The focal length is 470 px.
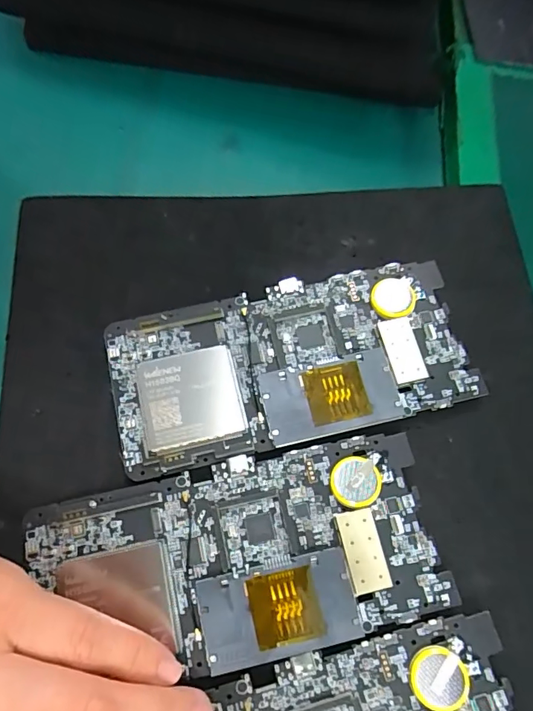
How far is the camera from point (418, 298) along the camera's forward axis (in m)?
0.217

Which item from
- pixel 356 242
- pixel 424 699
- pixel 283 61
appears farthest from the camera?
pixel 283 61

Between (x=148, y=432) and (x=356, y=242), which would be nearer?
(x=148, y=432)

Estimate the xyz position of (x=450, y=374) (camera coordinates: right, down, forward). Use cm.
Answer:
(8.0, 0.9, 20.5)

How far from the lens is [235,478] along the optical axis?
185 millimetres

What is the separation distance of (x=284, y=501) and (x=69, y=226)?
17.0cm

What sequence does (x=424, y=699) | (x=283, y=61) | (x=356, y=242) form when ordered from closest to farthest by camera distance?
(x=424, y=699) < (x=356, y=242) < (x=283, y=61)

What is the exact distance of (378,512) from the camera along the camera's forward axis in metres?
0.180

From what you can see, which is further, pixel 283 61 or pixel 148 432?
pixel 283 61

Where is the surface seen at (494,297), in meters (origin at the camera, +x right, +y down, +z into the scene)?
(0.110, -0.027, 0.231)

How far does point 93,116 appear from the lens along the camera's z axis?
277mm

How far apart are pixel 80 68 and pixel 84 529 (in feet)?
0.840

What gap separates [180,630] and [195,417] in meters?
0.081

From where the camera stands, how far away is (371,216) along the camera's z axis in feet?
0.796

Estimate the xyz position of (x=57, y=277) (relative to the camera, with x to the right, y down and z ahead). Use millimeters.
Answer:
(-98, -36, 224)

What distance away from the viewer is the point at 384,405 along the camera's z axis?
196mm

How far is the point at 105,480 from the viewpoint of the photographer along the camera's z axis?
7.42 inches

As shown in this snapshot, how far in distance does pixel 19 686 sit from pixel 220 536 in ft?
0.261

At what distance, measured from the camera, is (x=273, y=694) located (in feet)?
0.513

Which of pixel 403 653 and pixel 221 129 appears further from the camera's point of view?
pixel 221 129

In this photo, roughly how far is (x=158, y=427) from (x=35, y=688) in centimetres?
9.7

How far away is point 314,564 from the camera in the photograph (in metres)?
0.170

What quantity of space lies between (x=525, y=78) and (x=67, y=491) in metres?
0.331
